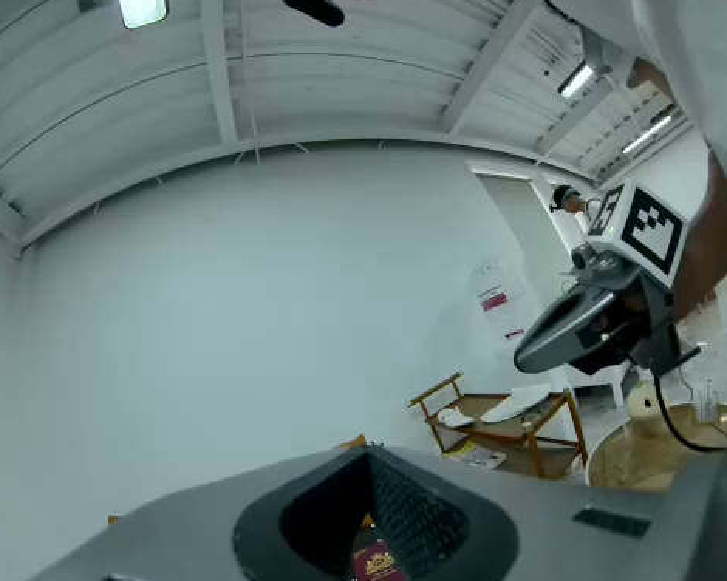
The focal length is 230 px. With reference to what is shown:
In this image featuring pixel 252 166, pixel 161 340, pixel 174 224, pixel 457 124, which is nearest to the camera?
pixel 161 340

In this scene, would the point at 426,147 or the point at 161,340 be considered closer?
the point at 161,340

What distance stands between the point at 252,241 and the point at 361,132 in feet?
4.214

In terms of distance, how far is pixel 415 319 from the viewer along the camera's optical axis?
56.46 inches

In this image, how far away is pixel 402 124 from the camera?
1.991m

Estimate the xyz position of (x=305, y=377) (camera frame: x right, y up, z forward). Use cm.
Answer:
(-30.9, -45.7, 116.0)

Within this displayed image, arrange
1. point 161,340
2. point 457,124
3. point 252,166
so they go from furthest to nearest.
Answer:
point 457,124 > point 252,166 > point 161,340

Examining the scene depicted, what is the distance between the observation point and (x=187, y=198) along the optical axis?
1450mm

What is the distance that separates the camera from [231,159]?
1665mm

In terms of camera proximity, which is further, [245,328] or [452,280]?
[452,280]

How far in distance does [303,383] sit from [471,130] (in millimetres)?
3077

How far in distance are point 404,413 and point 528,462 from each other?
0.683 meters

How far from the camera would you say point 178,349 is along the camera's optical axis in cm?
105.7

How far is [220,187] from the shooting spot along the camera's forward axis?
5.039 feet

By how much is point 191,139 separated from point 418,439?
258.9 centimetres

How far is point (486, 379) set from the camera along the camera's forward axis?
1.379 metres

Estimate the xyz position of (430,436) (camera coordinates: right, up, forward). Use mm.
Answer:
(397, -835, 1164)

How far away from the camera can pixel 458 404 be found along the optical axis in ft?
3.652

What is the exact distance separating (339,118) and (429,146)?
39.36 inches

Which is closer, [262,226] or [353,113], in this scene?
[262,226]

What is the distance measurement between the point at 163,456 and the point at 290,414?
0.744 m

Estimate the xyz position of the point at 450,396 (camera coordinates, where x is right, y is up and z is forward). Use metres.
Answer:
(0.531, -0.624, 1.264)

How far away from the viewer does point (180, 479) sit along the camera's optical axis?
768 millimetres
